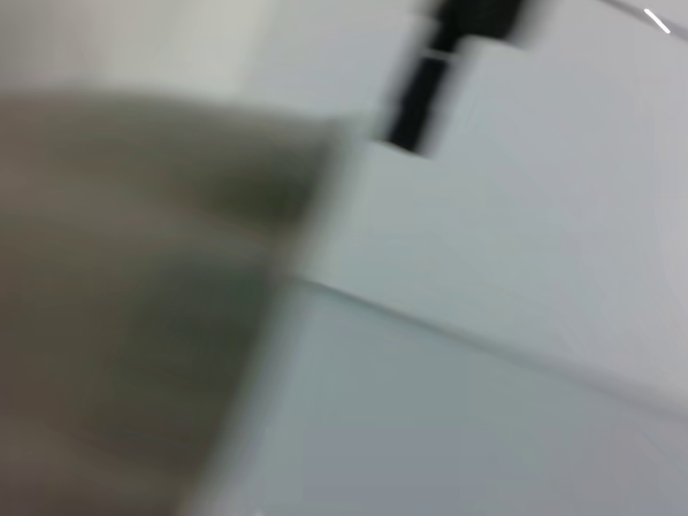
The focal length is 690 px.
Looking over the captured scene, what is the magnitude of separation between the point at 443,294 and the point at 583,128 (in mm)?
251

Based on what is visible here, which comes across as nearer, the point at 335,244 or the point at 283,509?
the point at 283,509

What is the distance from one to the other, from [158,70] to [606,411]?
2.226 ft

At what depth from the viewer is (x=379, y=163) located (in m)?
0.764

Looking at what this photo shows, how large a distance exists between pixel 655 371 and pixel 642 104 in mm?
343

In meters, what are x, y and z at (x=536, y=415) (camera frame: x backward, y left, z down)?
(-0.795, -0.219, 0.180)

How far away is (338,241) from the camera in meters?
0.823

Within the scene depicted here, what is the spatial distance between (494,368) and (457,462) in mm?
174

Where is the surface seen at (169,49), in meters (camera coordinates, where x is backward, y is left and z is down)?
(-0.369, 0.091, -0.109)

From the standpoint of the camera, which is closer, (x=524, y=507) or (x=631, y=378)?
(x=524, y=507)

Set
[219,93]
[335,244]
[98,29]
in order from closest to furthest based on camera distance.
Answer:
[98,29] → [219,93] → [335,244]

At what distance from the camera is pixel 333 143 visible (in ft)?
2.492

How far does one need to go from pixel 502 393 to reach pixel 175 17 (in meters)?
0.597

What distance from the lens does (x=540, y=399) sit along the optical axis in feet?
2.690

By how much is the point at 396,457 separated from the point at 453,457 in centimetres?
6.4

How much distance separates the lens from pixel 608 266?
2.592 ft

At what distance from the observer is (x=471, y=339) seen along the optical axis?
0.865 metres

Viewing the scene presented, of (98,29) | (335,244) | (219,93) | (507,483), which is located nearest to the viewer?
(98,29)

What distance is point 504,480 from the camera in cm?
69.6

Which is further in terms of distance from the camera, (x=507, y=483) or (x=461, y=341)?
(x=461, y=341)

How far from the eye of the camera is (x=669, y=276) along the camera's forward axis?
78.6cm

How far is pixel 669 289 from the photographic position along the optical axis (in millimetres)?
793

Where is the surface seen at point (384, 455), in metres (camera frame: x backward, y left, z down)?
(-0.677, -0.040, 0.192)
